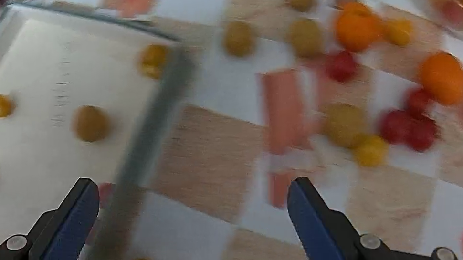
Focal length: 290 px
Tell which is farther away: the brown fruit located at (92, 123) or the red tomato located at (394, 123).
the brown fruit
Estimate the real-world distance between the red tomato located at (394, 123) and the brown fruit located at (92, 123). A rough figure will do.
around 8 inches
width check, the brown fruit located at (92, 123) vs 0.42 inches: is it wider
yes
